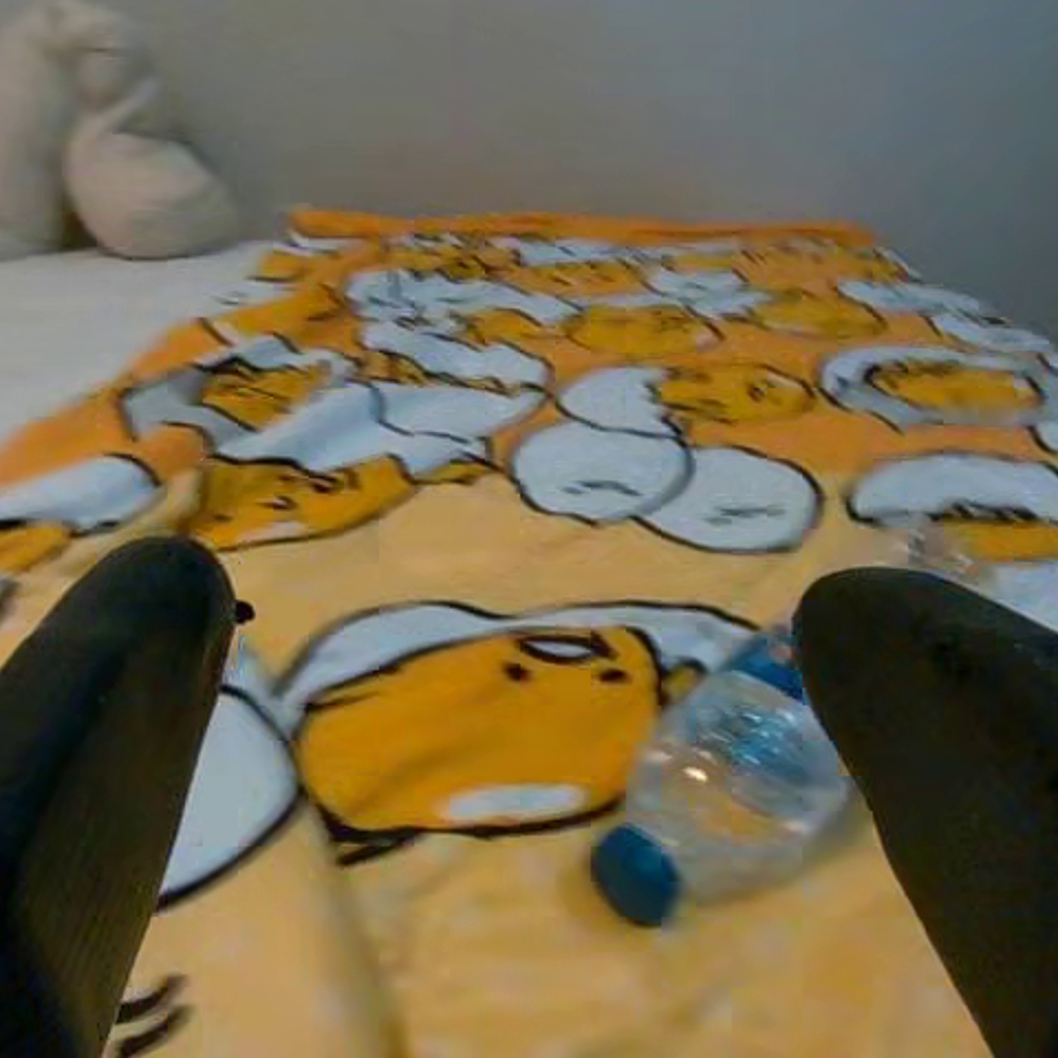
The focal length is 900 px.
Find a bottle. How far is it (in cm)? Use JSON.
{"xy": [741, 783], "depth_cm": 29.3}
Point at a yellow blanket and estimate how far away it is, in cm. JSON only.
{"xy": [510, 463], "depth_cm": 57.4}
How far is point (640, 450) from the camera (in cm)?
58.7
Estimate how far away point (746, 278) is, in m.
1.010
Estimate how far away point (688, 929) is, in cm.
27.2
